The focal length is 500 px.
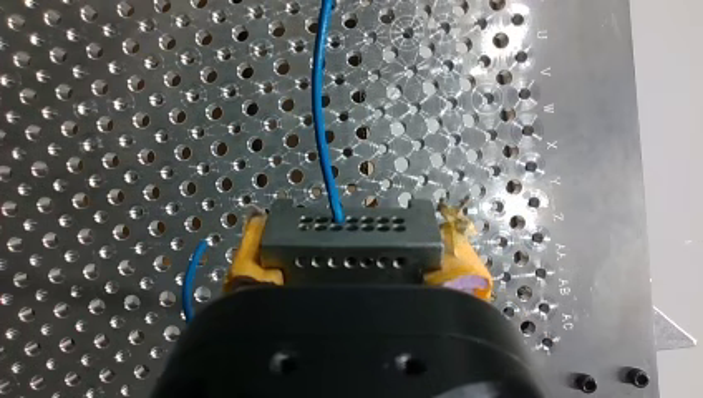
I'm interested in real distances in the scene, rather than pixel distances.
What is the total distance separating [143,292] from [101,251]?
3.3 centimetres

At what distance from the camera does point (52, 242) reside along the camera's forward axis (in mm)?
288

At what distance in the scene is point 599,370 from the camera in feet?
0.982

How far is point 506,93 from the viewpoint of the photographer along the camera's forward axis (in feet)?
0.945

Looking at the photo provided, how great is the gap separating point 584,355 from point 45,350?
317 mm

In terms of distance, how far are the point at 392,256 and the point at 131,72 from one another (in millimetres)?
238

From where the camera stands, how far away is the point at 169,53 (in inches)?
11.39

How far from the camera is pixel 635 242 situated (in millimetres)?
295

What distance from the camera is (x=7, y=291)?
0.942 feet

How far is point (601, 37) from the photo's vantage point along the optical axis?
0.288 m

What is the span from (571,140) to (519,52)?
5.9 cm

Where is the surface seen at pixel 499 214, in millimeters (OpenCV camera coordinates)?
(86, 1, 295)

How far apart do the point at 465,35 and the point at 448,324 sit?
0.238m

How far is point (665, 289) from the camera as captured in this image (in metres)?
0.310

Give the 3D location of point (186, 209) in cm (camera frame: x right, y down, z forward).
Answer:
(-9.7, -0.2, 29.0)

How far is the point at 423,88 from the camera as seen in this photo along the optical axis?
11.36 inches

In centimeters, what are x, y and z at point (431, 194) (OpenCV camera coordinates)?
(4.6, -1.1, 29.5)

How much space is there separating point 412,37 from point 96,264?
22.3 centimetres
